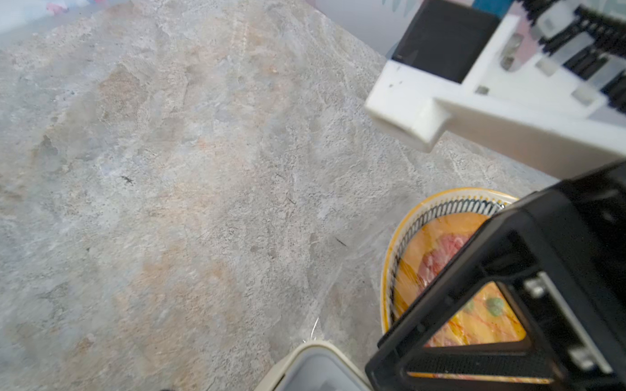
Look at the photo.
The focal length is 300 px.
1. i need the depth for the surface at (x=404, y=342)
Use mm. Reply in plain English.
Around 124 mm.
2. What's the distance to the surface at (x=538, y=324) from the camera position? Use mm. Reply in plain English.
Maybe 98 mm.
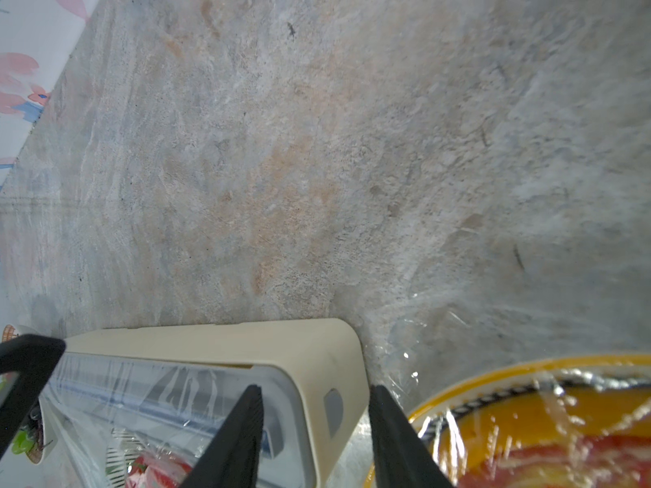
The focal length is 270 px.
3. i need the depth for the surface at (x=136, y=26)
Use mm. Reply in plain English.
Around 243 mm.
4. What's the distance to the surface at (x=326, y=45) from the camera position? Use mm. Reply in plain English.
Maybe 152 mm.
